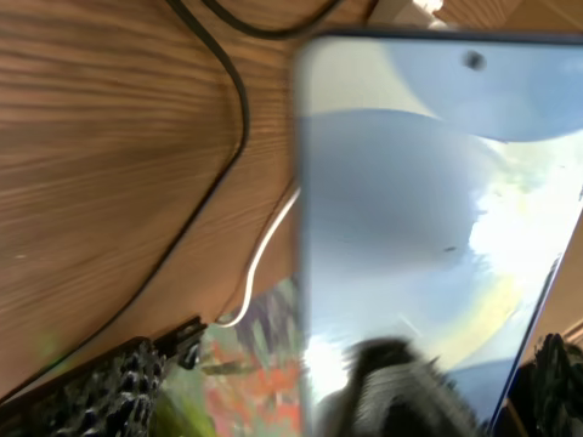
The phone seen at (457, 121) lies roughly 61 mm from the fingertips.
